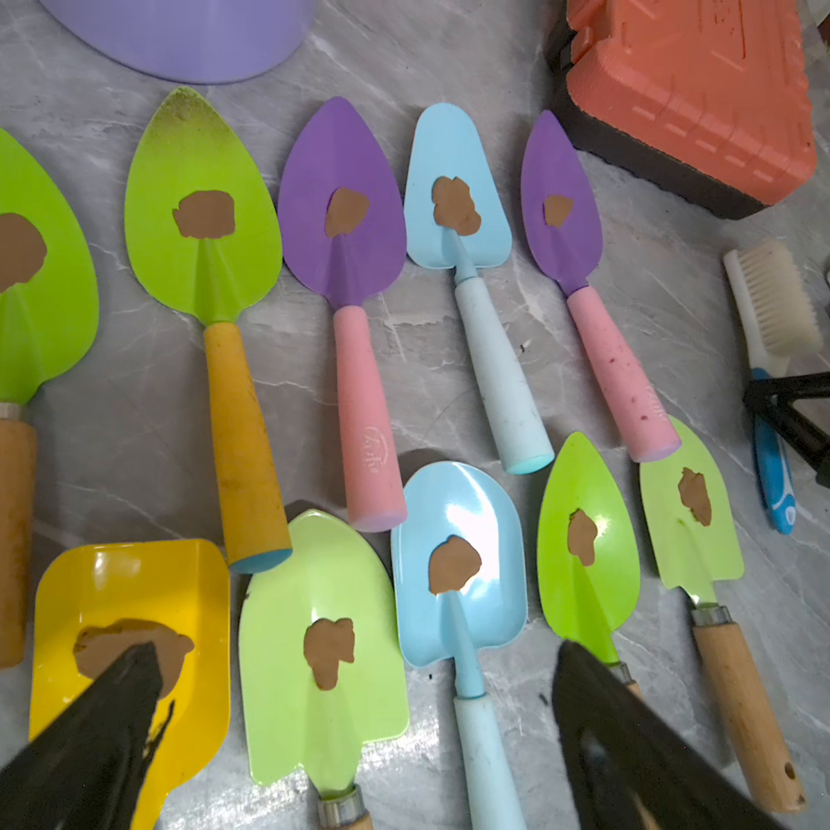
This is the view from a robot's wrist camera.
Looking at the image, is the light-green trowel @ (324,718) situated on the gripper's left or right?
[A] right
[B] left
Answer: B
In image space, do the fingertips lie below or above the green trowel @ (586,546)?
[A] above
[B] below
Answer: B
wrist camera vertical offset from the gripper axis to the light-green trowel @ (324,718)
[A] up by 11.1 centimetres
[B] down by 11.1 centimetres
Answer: B
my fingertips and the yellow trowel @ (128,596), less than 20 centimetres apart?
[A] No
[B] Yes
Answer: B
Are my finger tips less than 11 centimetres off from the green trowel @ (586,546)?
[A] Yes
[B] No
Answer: B
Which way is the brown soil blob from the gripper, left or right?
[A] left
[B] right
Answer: A
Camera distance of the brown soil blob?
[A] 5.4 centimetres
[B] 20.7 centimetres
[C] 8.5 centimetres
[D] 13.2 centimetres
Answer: B
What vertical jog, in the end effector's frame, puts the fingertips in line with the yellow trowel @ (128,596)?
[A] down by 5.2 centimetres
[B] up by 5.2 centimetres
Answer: A
